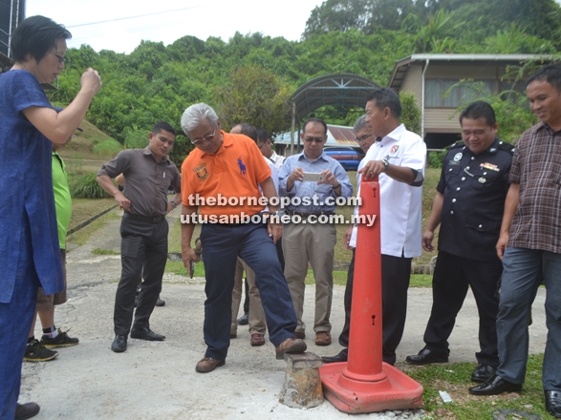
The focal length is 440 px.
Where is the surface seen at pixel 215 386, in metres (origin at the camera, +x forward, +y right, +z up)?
(3.10, -0.45, -1.23)

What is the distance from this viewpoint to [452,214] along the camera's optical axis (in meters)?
3.56

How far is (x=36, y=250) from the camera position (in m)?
2.38

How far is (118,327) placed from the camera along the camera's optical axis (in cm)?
399

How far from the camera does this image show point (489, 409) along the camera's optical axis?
2796 mm

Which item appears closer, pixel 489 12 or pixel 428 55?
pixel 428 55

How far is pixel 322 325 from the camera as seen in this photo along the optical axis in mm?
4368

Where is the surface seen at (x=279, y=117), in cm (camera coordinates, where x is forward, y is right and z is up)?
(2136, -5, 443)

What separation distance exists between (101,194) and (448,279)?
1416cm

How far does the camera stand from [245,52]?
50183 millimetres

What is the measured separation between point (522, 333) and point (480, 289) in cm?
49

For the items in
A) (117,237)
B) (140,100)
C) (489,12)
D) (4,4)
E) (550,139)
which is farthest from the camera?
(489,12)

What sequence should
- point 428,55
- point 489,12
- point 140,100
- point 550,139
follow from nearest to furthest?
point 550,139
point 428,55
point 140,100
point 489,12

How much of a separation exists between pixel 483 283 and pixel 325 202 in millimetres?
1659

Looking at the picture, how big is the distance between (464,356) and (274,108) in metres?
18.4

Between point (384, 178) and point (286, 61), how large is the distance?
136 feet

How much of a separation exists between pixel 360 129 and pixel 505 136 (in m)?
8.55

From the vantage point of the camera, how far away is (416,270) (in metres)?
8.82

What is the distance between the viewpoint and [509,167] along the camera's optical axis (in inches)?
132

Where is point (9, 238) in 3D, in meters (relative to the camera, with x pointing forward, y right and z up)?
(2.32, -1.41, -0.15)

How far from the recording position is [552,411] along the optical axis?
271 centimetres

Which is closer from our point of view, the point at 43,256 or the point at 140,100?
the point at 43,256
